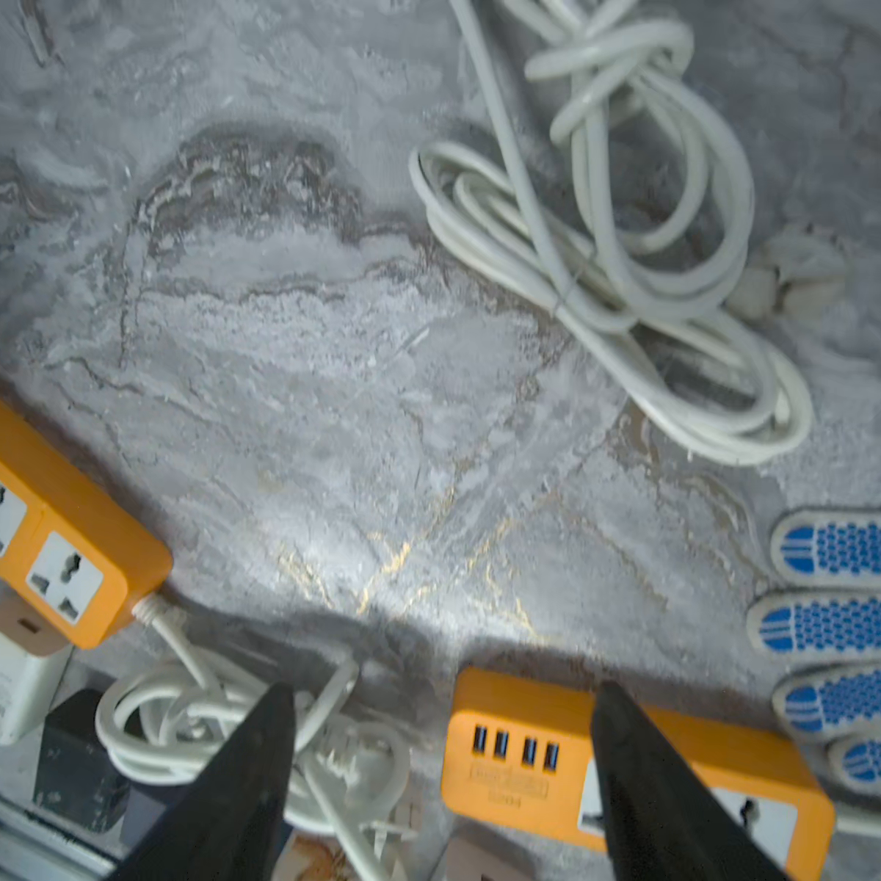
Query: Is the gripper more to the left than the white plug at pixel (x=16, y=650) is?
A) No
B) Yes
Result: A
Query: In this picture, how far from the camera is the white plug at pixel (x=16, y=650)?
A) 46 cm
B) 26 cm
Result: B
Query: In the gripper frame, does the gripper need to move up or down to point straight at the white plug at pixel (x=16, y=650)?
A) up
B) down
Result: B
